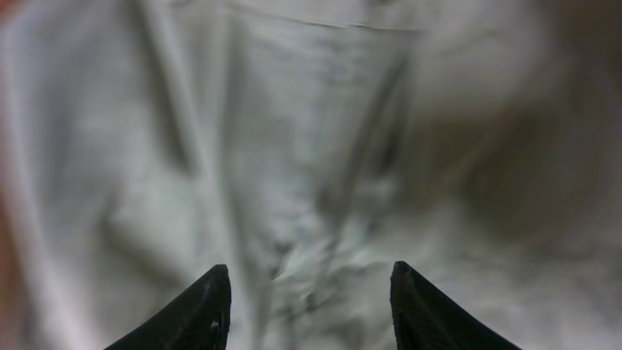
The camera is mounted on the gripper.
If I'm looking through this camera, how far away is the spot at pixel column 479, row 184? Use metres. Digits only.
0.140
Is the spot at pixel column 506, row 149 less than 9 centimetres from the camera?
no
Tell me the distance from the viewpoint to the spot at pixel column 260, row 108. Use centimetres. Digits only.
17.8
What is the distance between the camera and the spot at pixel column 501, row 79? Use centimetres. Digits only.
13.8
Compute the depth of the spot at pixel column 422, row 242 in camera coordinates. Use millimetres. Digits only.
147
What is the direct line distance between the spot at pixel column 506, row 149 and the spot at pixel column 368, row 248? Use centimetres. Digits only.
7.6
